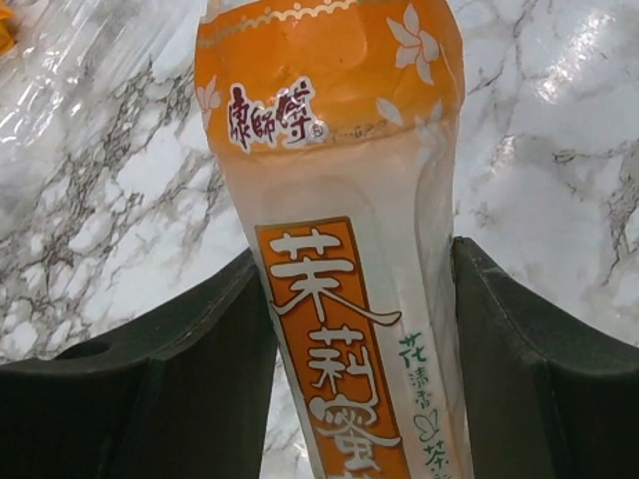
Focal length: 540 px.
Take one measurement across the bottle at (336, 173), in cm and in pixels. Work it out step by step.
Physical size ≈ 4.6 cm
Edge pixels: (223, 177), (451, 170)
Apparent size = √((451 − 223)² + (177 − 170)²) = 228 px
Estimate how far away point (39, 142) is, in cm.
42.2
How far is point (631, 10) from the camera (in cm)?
34.5
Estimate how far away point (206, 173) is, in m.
0.387
